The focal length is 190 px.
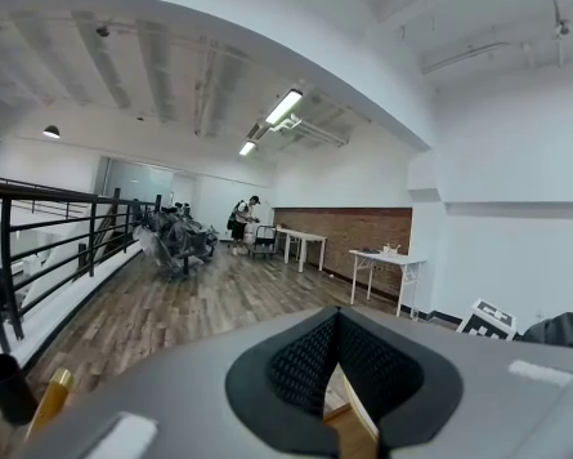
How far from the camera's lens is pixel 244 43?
96.9cm

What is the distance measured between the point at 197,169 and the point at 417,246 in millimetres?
5867

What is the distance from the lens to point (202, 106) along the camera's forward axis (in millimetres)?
3939

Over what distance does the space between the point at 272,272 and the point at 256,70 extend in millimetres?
3599

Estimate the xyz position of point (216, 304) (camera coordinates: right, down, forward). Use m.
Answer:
(-0.815, 0.857, 2.208)

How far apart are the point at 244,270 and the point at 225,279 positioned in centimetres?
67.1

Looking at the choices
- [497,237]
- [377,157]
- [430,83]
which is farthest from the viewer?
[377,157]

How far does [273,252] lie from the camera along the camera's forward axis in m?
5.22

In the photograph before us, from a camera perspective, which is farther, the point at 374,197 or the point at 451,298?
the point at 374,197

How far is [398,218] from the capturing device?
2.52 m

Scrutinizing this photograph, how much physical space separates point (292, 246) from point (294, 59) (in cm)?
444.0

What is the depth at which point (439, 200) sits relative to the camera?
1797mm

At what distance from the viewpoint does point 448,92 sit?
63.31 inches

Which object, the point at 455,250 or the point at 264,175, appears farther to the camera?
the point at 264,175

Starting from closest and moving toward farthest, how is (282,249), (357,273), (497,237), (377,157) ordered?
(497,237), (377,157), (357,273), (282,249)

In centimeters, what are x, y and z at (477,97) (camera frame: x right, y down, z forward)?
(218.4, -160.3, 128.3)

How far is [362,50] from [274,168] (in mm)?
5056

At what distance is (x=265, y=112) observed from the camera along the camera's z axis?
4.03 m

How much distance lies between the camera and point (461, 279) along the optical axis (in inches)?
64.71

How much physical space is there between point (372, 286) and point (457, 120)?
274.4cm

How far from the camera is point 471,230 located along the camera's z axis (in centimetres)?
156.2

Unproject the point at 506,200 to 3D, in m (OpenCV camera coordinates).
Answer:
(2.150, -0.255, 1.135)
